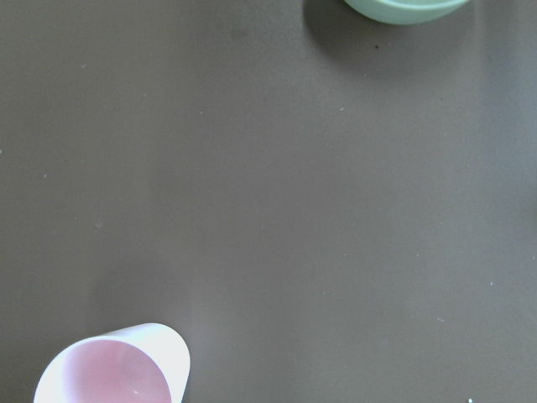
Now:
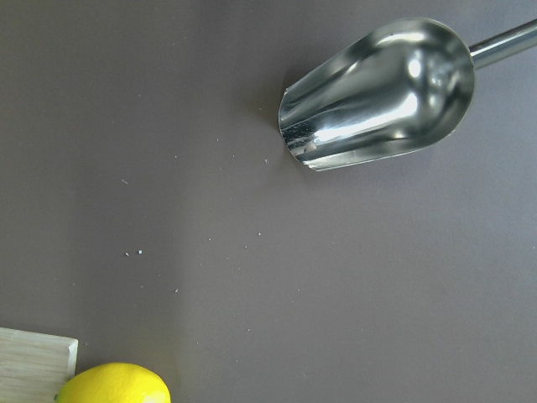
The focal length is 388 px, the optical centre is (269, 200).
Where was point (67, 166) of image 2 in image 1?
[377, 312]
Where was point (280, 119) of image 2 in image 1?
out of view
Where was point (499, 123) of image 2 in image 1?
out of view
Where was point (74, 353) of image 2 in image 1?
out of view
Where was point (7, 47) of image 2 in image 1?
[302, 196]
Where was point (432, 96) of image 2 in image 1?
out of view
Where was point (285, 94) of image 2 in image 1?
out of view
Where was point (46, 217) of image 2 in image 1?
[360, 374]
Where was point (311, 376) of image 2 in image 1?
out of view
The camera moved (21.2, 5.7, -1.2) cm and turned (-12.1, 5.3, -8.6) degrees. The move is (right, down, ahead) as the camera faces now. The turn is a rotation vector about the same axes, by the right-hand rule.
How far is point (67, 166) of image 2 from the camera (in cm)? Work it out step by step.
In image 1: (377, 312)
Lens distortion: small
With the camera's turn undone = (377, 312) rotated by (12.1, -5.3, 8.6) degrees = (325, 237)
Parallax in x = 325 - 67 = 258 px
Pixels from centre = 325 - 269 = 56 px
Depth = (focal length × move right - pixels from centre × move ahead) / parallax = (388 × 21.2 - 56 × (-1.2)) / 258 = (8225.6 - (-67.2)) / 258 = 8292.8 / 258 = 32.1 cm
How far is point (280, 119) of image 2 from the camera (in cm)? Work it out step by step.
In image 1: out of view, so can't triangulate
Estimated depth ≈ 32.6 cm
